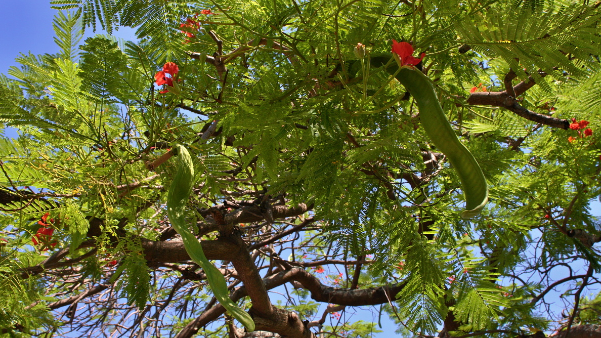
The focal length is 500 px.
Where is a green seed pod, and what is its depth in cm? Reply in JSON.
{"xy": [192, 242], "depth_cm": 100.3}
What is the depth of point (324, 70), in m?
1.375
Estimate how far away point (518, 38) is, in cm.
116.3
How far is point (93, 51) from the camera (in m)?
1.480
